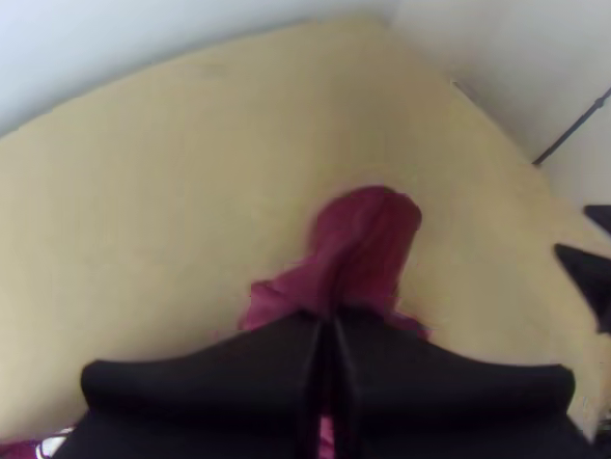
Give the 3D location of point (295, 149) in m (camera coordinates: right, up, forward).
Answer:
(-0.010, 0.076, 0.335)

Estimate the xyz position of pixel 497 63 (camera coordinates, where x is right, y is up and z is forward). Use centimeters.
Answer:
(92.1, 80.0, 141.8)

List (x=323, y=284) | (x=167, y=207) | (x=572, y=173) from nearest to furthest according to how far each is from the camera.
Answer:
(x=323, y=284) → (x=167, y=207) → (x=572, y=173)

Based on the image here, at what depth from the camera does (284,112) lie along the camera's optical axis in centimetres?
35.6

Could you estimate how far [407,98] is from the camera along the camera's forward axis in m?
0.425

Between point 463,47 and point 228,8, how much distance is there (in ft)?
3.726

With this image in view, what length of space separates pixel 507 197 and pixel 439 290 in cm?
18.2

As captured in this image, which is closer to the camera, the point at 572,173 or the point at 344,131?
the point at 344,131

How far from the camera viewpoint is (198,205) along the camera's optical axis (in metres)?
0.283

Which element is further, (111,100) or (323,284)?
(111,100)

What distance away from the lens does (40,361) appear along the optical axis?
0.624 feet

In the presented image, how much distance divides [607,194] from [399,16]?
4.389 ft

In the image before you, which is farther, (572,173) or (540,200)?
(572,173)

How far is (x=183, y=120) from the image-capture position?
318 millimetres

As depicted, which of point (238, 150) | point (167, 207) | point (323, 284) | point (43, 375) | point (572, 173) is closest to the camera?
point (323, 284)

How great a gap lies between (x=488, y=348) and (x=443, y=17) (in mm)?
1027

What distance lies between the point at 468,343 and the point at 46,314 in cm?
34.5

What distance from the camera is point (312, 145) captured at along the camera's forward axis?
0.343 metres

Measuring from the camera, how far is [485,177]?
394 mm

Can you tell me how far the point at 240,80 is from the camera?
36.3 cm

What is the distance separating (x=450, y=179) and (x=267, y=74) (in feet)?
0.786

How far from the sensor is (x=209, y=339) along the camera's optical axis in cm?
23.6

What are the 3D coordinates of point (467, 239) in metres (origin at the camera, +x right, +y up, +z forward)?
(0.164, -0.011, 0.338)
